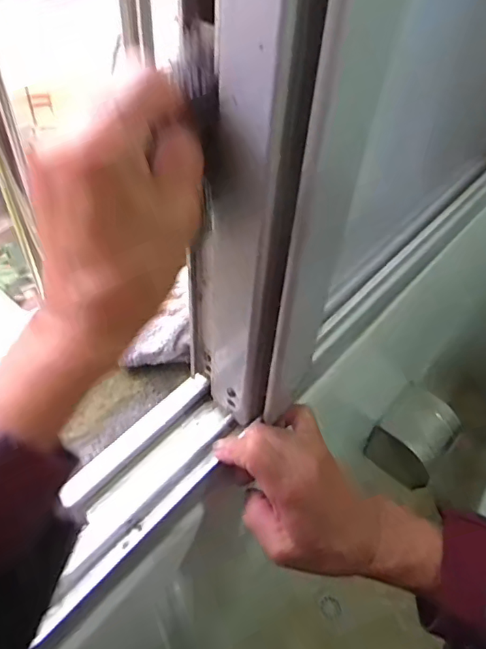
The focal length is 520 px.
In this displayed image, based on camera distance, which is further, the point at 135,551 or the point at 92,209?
the point at 135,551

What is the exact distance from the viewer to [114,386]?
1.484 feet

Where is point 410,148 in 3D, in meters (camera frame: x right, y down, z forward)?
(0.179, -0.189, 0.552)

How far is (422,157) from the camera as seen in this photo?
0.55 meters

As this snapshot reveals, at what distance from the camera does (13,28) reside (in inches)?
13.32

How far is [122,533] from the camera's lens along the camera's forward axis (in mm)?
364

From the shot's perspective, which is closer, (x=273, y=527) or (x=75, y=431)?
(x=273, y=527)

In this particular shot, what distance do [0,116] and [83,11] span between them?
114 mm

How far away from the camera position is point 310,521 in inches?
13.86

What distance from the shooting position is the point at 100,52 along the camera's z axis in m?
0.36

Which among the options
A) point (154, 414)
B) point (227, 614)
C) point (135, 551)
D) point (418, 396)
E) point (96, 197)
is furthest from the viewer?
point (227, 614)

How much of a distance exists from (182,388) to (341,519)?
150 millimetres

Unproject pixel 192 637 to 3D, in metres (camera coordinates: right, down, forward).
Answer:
(-0.143, 0.852, 1.526)

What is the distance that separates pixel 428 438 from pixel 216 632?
97.3cm

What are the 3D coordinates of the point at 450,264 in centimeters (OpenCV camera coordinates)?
(50.7, -15.1, 129.9)

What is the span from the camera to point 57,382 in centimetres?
19.2

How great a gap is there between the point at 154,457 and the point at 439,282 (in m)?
1.09

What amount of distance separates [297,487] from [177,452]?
103 mm

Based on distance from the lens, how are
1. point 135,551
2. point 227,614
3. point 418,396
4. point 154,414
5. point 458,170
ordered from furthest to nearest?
point 227,614, point 418,396, point 458,170, point 154,414, point 135,551

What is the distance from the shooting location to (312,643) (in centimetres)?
155.6

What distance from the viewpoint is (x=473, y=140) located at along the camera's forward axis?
1.706ft

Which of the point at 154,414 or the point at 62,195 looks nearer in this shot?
the point at 62,195
